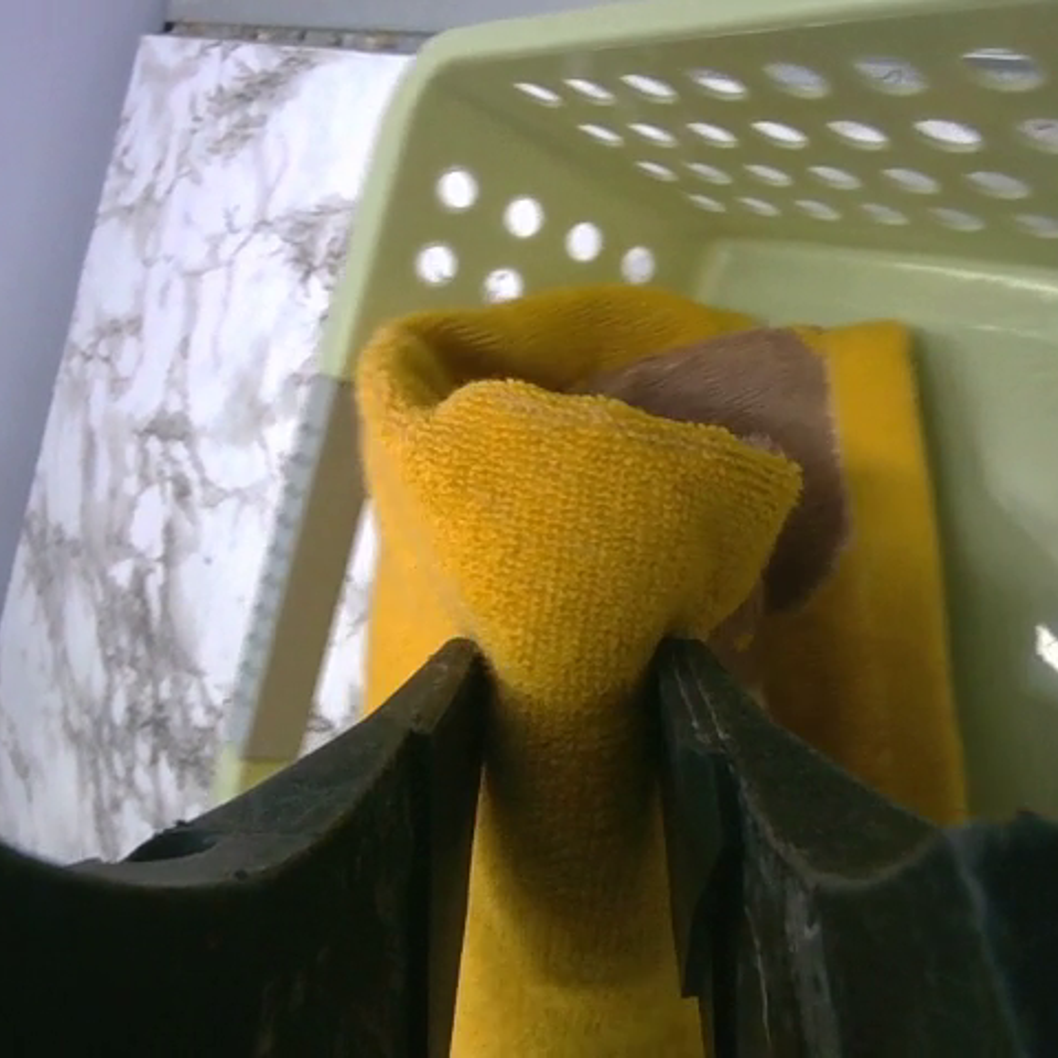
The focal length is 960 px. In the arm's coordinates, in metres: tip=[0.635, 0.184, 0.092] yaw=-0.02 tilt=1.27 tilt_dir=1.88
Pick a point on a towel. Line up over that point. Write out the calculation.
Towel: at (613, 516)
Where the gripper would land: (808, 680)
Error right in the picture ≈ 0.027 m (measured parallel to the ground, though from here the point appears left of the landing spot)
Error up in the picture ≈ 0.014 m
Picture right, in the arm's axes = (cos(yaw), sin(yaw)) = (cos(-0.02), sin(-0.02)) = (1.000, -0.020)
Picture up, in the arm's axes = (-sin(yaw), cos(yaw)) = (0.020, 1.000)
Move = error right * picture right + error up * picture up = 0.027 * (1.000, -0.020) + 0.014 * (0.020, 1.000) = (0.027, 0.013) m
Target = tip + move = (0.635, 0.184) + (0.027, 0.013) = (0.662, 0.197) m
Distance to move = sqrt(0.027^2 + 0.013^2) = 0.030 m
Already lined up (within 0.02 m)? 0.030 >= 0.02, so no
